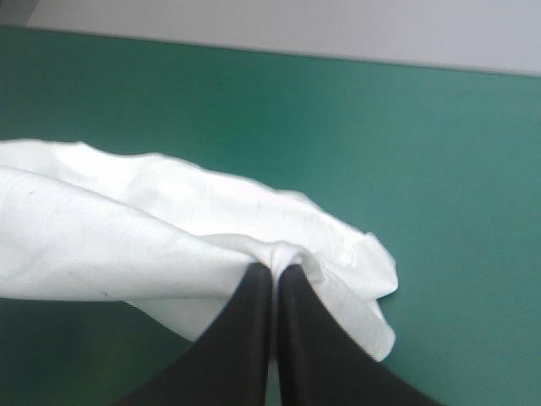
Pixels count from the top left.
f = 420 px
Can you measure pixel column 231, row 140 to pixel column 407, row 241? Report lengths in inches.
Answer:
Roughly 7.2 in
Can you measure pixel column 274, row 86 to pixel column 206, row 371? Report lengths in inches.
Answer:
Roughly 14.8 in
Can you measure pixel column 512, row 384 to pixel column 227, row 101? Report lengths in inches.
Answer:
Roughly 12.9 in
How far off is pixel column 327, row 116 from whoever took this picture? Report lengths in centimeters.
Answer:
Roughly 39.1 cm
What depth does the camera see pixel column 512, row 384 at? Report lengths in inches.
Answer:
Roughly 10.5 in
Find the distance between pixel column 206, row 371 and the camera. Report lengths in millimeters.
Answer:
Roughly 68 mm
